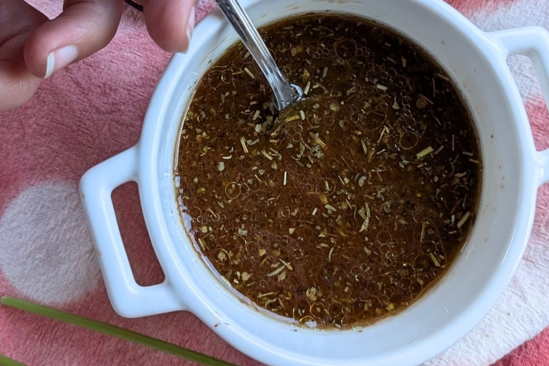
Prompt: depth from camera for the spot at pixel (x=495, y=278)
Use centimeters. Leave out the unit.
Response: 24

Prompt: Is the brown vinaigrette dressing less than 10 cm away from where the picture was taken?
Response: Nope

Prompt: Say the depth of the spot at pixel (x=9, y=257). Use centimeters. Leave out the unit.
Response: 29

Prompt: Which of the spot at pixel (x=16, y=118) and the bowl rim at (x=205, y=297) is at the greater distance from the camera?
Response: spot at pixel (x=16, y=118)

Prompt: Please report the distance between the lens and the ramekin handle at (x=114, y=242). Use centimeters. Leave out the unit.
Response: 24

